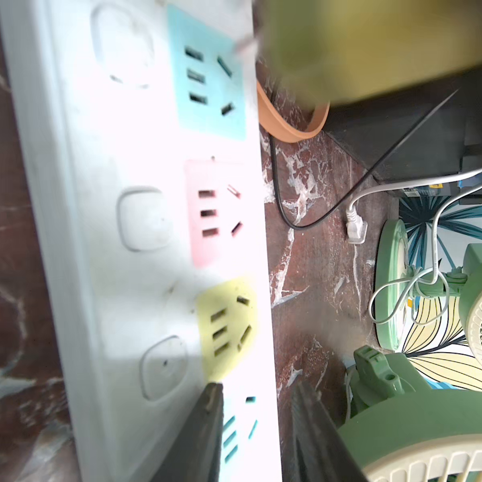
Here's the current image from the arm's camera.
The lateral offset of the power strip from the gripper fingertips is 1.3 inches to the left.
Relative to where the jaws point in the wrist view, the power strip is 3.5 inches up.
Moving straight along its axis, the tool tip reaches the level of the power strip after 0.8 inches.
